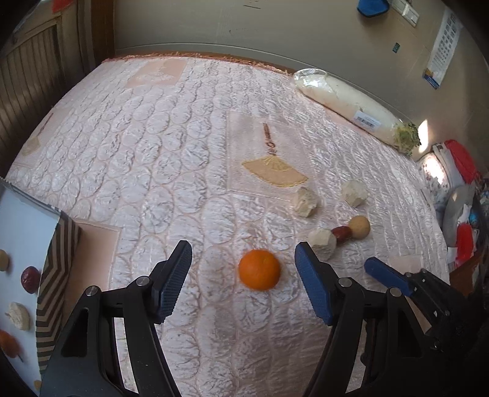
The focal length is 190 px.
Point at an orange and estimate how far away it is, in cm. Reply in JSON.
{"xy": [259, 273], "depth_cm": 12.7}
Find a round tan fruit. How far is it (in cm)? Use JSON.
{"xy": [360, 227], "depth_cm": 16.9}
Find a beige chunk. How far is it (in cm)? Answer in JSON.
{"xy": [322, 245], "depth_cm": 14.4}
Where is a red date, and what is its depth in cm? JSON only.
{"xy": [341, 233], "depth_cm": 16.5}
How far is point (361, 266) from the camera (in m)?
0.167
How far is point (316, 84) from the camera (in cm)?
28.5
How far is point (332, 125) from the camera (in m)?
0.293
